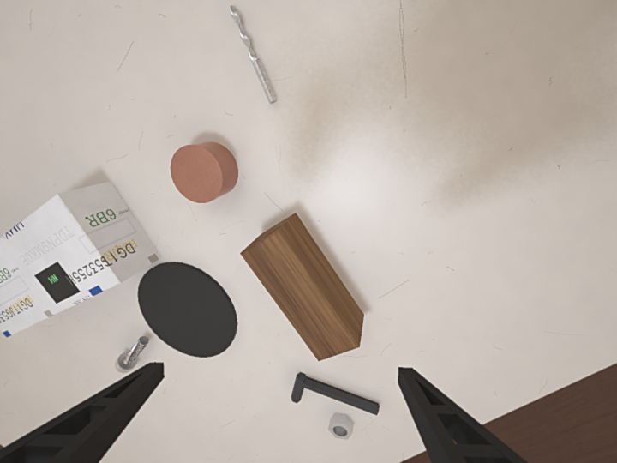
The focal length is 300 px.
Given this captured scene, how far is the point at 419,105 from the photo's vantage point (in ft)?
0.56

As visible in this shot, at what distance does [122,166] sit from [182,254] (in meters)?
0.08

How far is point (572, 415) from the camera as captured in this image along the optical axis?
1.10 metres

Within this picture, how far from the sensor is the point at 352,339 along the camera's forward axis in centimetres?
19.5

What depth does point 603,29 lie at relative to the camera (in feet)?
0.46

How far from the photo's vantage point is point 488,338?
0.692 ft

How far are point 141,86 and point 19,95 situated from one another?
0.387 feet

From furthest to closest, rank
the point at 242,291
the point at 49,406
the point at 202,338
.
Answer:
the point at 49,406 → the point at 202,338 → the point at 242,291

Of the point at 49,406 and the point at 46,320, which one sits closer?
the point at 46,320

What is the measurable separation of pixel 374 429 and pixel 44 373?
41.2cm

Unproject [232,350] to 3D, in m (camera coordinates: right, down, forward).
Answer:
(-0.071, 0.111, 0.280)

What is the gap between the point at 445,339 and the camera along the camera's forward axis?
220mm

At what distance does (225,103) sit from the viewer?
199 millimetres

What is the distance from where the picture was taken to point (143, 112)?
0.22 metres

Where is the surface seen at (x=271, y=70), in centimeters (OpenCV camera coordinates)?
(-2.3, -9.9, 18.4)

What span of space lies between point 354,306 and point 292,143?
0.12m

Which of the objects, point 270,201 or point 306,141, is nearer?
point 306,141
